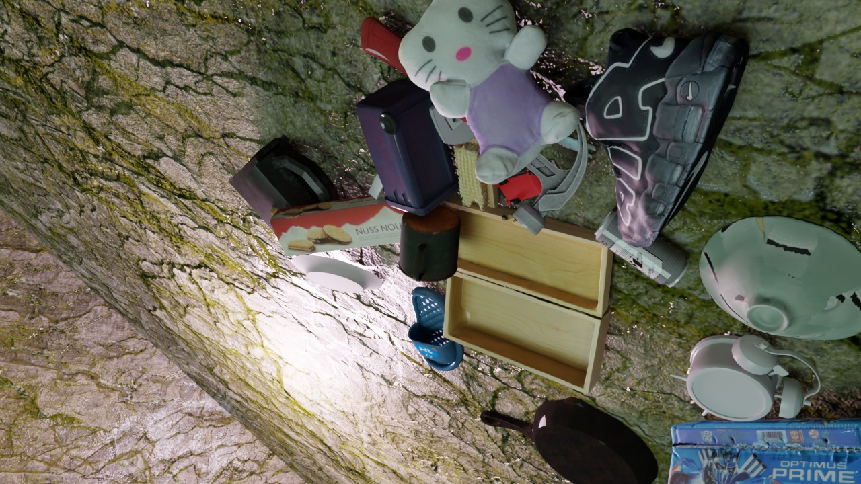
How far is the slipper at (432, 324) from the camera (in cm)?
112.1
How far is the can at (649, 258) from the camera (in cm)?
73.0
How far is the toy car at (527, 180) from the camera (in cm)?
77.9
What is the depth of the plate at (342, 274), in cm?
114.9
